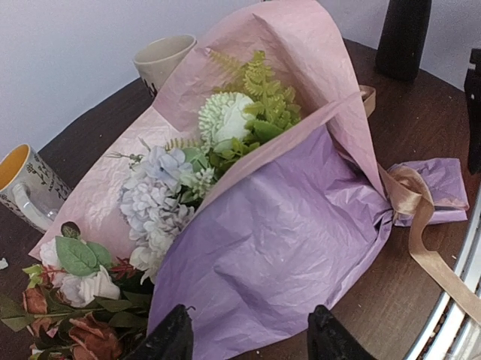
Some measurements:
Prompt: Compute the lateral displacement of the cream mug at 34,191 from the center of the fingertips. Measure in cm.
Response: Left: 27.7 cm.

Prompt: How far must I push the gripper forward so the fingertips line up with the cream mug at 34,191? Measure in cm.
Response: About 15.7 cm.

